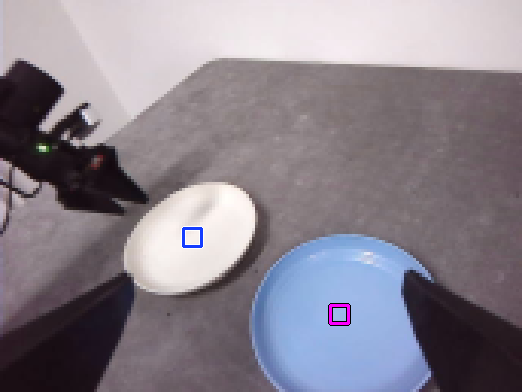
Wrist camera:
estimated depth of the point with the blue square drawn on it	0.556m
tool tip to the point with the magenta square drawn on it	0.310m
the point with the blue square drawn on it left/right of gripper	Left
